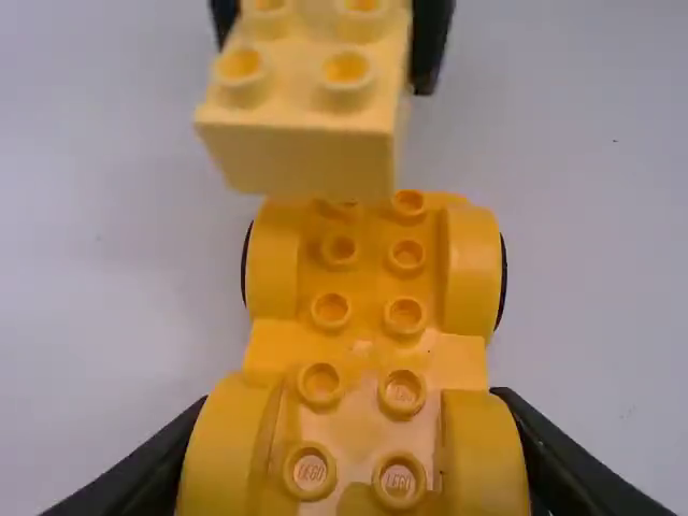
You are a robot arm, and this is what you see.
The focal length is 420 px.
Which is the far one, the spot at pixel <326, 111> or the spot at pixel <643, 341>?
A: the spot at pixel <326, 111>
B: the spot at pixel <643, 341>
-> B: the spot at pixel <643, 341>
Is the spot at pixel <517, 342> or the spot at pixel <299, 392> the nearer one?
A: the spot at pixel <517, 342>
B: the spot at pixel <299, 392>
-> B: the spot at pixel <299, 392>
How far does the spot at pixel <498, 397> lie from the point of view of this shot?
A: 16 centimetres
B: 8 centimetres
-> B: 8 centimetres
